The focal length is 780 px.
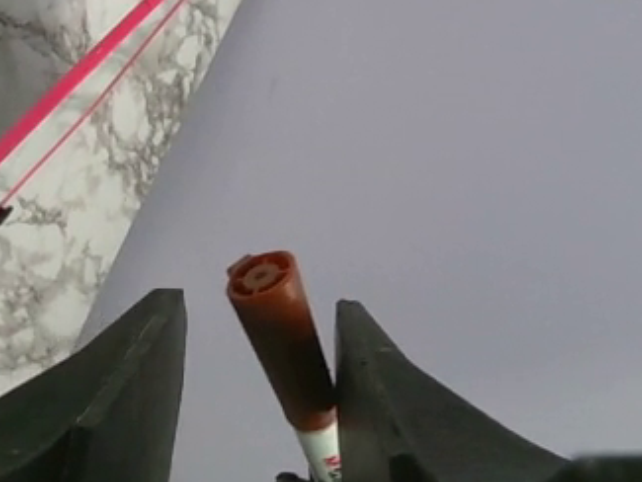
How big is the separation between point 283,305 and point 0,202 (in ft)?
1.752

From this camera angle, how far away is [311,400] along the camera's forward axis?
5.56 inches

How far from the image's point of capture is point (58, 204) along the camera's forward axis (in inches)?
27.28

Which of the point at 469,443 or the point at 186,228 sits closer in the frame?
the point at 469,443

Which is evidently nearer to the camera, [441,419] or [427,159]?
[441,419]

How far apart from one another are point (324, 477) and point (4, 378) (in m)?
0.655

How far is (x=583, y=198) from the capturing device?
878mm

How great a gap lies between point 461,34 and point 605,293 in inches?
13.45

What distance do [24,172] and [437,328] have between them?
1.549ft

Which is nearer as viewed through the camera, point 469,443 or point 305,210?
point 469,443

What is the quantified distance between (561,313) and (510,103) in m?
0.247

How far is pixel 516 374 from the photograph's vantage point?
0.852 m

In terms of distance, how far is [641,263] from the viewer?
85.9cm

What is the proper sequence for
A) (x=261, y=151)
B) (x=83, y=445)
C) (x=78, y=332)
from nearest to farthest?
1. (x=83, y=445)
2. (x=78, y=332)
3. (x=261, y=151)

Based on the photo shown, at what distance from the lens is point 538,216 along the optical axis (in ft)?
2.888

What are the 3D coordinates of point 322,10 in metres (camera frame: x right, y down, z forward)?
(0.002, -0.283, 0.943)

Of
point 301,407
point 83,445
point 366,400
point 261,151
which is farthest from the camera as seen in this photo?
point 261,151

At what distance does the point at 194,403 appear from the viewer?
0.877 metres

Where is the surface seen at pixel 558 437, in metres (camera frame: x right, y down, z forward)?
(0.250, 0.207, 0.835)

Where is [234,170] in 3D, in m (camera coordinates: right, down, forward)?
(-0.104, -0.084, 0.915)

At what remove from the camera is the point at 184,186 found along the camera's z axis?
3.001 ft

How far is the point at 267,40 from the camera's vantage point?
940 millimetres
